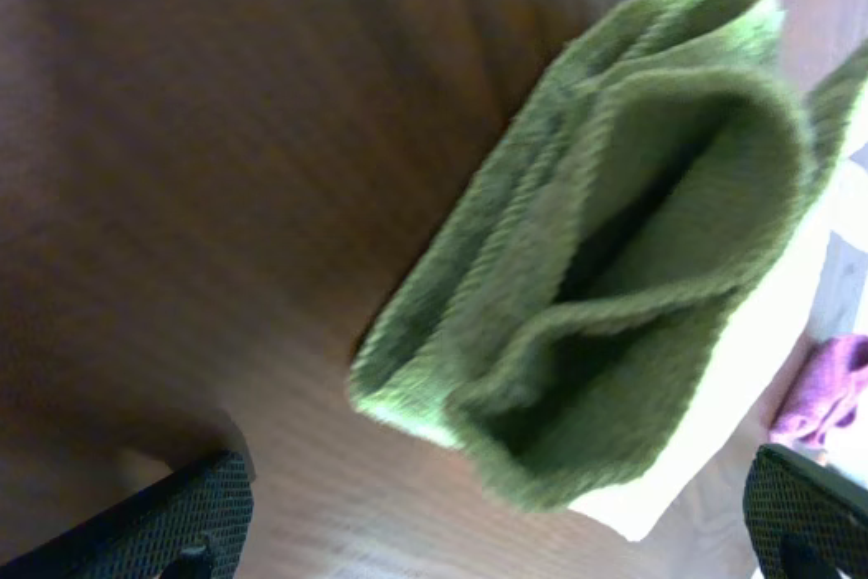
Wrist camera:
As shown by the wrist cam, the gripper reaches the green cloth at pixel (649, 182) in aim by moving up.
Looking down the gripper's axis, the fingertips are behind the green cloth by 21 millimetres.
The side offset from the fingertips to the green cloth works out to 29 millimetres right.
